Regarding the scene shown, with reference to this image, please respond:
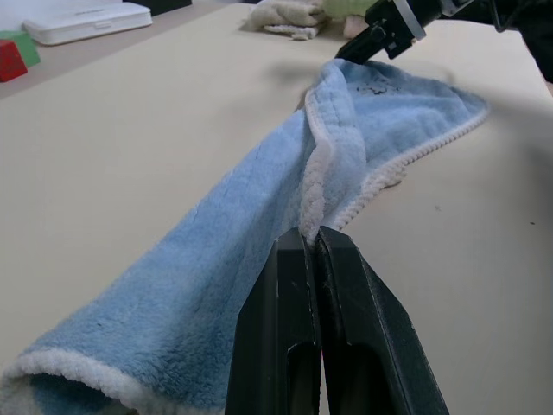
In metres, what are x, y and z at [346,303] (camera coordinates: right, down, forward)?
(0.013, 0.018, 0.063)

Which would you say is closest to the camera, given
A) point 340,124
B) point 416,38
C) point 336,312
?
point 336,312

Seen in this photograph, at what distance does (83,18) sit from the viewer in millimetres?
563

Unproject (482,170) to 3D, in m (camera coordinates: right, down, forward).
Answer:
(0.166, -0.031, 0.272)

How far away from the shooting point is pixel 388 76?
0.403 meters

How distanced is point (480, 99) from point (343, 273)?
0.387m

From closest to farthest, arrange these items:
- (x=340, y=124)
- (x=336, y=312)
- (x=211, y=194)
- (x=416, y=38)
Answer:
(x=336, y=312) → (x=211, y=194) → (x=340, y=124) → (x=416, y=38)

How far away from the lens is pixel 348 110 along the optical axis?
0.294 m

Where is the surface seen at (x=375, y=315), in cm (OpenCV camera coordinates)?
(1.8, 2.0, 6.2)

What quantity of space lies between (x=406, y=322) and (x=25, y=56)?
582mm

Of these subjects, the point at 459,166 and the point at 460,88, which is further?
the point at 460,88

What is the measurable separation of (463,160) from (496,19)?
16.4cm

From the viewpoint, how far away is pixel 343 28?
619mm

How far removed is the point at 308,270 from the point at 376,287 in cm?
1.4

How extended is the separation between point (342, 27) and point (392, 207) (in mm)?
514

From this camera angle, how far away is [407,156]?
0.915ft

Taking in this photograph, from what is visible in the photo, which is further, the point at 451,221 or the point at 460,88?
the point at 460,88

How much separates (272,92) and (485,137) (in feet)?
0.727

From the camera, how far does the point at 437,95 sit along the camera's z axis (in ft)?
1.212

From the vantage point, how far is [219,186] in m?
0.228

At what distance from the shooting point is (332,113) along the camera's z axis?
288mm

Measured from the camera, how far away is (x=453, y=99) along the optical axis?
352 millimetres
